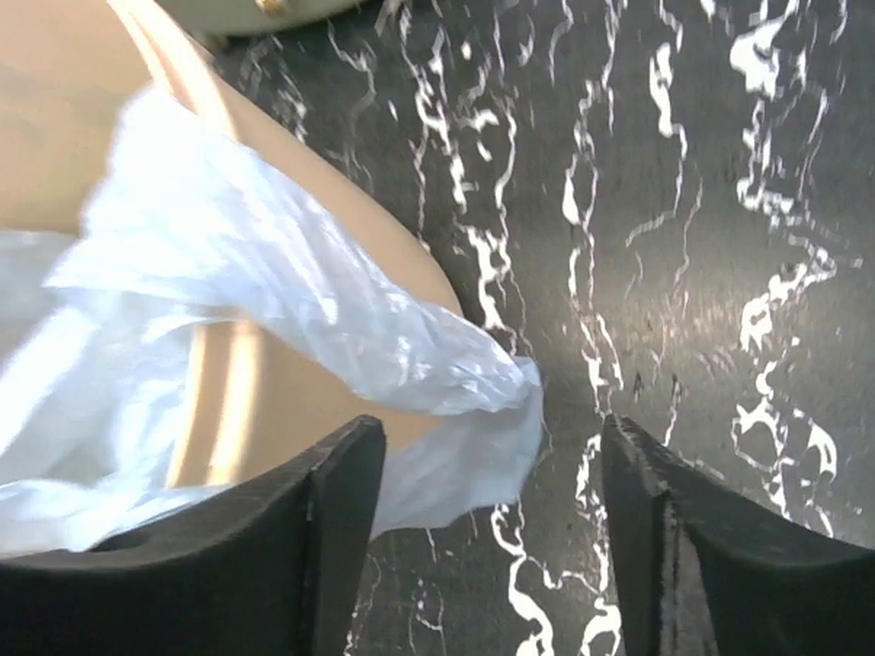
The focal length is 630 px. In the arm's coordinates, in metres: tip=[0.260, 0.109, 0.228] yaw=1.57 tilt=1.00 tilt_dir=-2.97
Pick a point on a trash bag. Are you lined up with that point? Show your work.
Trash bag: pixel (47, 362)
Going straight down, the gripper lands at: (602, 425)
Offset right in the image ≈ -0.093 m
Offset up in the image ≈ 0.015 m
Image right, in the arm's axes = (cos(yaw), sin(yaw)) = (cos(1.57), sin(1.57)) = (0.001, 1.000)
Image up, in the arm's axes = (-sin(yaw), cos(yaw)) = (-1.000, 0.001)
Move = offset right · image right + offset up · image up = -0.093 · (0.001, 1.000) + 0.015 · (-1.000, 0.001) = (-0.015, -0.093) m
Target = tip + move = (0.260, 0.109) + (-0.015, -0.093) = (0.245, 0.016) m
Length of the move = √((-0.015)² + (-0.093)²) = 0.094 m
Lined up (within 0.02 m)? 0.094 ≥ 0.02, so no
